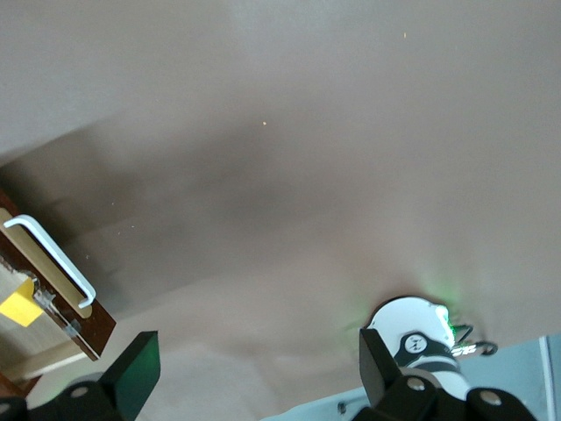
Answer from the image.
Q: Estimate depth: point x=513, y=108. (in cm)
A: approximately 55.3 centimeters
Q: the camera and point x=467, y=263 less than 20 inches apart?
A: no
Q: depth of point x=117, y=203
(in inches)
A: approximately 24.2 inches
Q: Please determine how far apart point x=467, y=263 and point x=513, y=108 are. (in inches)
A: approximately 12.2 inches
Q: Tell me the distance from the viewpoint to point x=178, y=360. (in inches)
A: approximately 31.7 inches
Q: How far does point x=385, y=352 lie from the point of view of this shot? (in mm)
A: approximately 127 millimeters
